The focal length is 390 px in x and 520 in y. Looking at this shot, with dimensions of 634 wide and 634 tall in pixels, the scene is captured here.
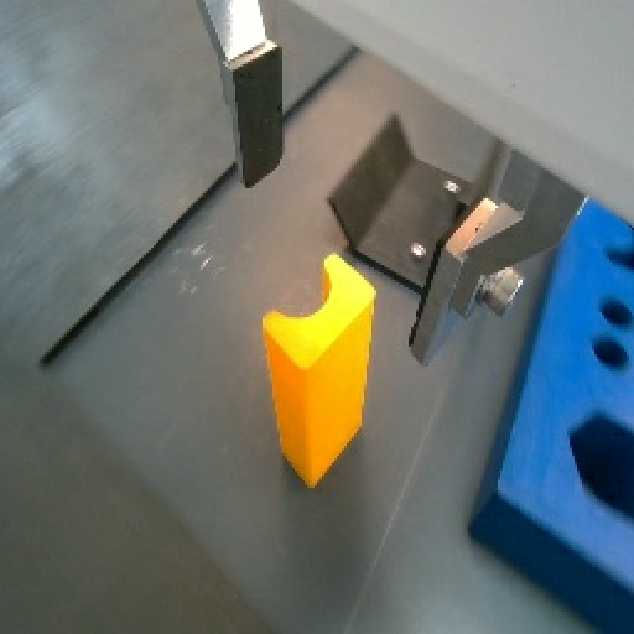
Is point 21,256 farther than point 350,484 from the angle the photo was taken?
Yes

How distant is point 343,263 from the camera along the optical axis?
0.622 ft

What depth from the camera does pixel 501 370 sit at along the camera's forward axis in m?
0.276

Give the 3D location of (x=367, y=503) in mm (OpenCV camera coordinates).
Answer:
(35, 83, 233)

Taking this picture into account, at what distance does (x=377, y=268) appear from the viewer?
324 millimetres

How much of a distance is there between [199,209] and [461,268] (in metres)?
0.311

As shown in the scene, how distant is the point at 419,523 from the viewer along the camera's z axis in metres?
0.227

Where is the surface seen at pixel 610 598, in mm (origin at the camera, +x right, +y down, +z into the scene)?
(138, 96, 177)

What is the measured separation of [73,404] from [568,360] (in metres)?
0.313

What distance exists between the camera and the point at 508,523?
19.3 centimetres

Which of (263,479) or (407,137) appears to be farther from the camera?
(407,137)

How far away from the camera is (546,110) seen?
0.062 m

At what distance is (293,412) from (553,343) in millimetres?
155

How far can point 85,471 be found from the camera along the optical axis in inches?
8.58

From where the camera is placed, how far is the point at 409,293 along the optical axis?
0.312 metres

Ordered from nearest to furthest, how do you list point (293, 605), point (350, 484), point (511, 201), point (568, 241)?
point (511, 201)
point (293, 605)
point (350, 484)
point (568, 241)

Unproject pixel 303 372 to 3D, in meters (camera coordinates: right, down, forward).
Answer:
(-0.003, 0.017, 0.163)

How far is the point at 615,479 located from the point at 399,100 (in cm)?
36.0

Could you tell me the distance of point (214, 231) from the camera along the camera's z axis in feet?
1.160

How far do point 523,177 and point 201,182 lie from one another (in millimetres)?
323

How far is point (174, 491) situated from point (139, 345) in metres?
0.097

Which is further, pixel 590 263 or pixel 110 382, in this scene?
pixel 110 382

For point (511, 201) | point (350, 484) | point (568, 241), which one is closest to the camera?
point (511, 201)
